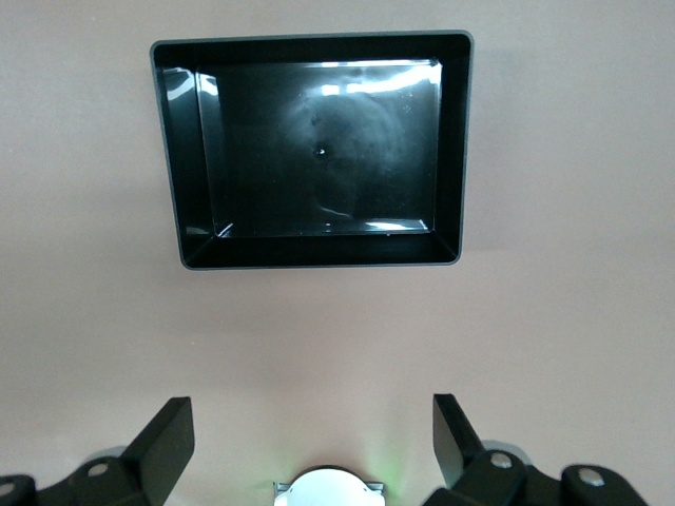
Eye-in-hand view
Prompt: How far do you reckon the surface at (x=263, y=219) is from the surface at (x=105, y=484)? Tell me briefly.
Response: Around 47.1 cm.

Prompt: Give me the depth of the surface at (x=199, y=96). Tell me briefly.
Response: 50.7 cm from the camera.

Prompt: Distance of the surface at (x=66, y=429) relative to the surface at (x=199, y=96)? Tell me briefly.
Response: Around 58.8 cm.

Prompt: Estimate depth: the surface at (x=97, y=489). Tell me briefly.
Response: Somewhere near 9.6 cm.

